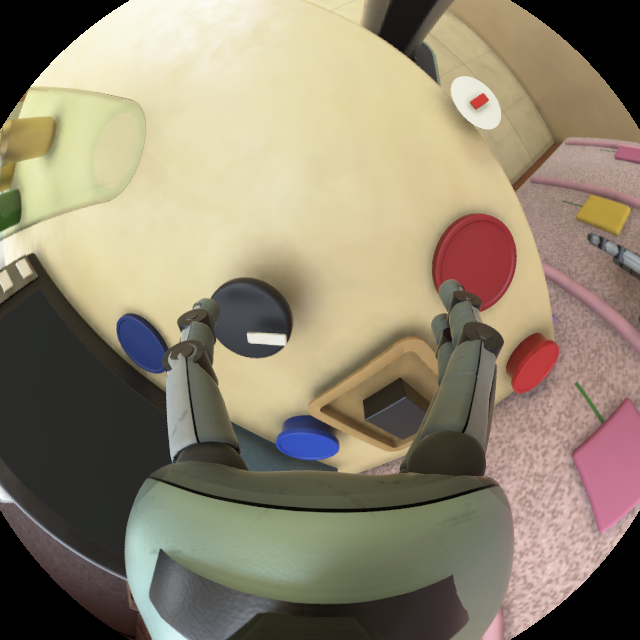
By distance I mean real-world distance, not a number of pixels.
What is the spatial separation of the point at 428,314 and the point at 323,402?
0.500 ft

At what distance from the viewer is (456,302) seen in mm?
93

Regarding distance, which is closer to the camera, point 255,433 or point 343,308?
point 343,308

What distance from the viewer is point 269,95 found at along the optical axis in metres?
0.110

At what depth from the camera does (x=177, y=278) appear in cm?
19.8

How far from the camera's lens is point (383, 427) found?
0.254 m

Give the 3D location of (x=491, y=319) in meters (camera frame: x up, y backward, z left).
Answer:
(0.001, -0.207, -0.198)

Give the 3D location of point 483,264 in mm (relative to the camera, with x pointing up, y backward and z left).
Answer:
(52, -167, -153)

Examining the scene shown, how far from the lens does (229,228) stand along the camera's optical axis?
172 mm

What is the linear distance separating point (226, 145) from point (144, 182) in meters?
0.097

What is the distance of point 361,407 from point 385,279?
179 mm

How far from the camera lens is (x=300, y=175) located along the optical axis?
0.488 feet

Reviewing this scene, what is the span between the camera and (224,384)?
0.909 ft

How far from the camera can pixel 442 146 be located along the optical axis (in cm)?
12.5

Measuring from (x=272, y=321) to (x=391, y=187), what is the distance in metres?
0.140

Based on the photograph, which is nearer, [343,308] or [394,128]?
[394,128]

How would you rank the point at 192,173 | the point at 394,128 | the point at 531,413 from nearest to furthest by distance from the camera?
the point at 394,128, the point at 192,173, the point at 531,413

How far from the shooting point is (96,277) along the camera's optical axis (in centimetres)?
19.6

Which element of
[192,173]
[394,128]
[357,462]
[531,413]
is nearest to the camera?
[394,128]

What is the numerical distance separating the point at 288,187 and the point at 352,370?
198mm

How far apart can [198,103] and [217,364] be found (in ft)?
0.939

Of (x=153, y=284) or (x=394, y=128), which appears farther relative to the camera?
(x=153, y=284)

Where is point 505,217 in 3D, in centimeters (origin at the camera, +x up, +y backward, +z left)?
(9.9, -14.7, -17.8)
